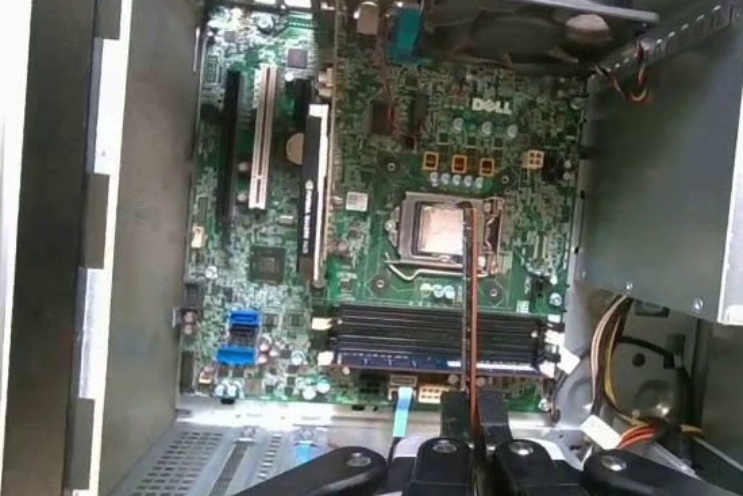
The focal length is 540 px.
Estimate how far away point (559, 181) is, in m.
0.357
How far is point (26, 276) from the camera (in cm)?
17.4
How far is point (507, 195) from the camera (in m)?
0.354
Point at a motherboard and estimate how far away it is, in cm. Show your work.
Pixel: (350, 220)
Edges: (192, 197), (570, 239)
Apparent size = sqrt((570 - 192)**2 + (239 - 197)**2) = 380 px
Real size ~ 24.5 cm
Distance = focal length * real size / apparent size = 540 * 24.5 / 380 = 34.8 cm
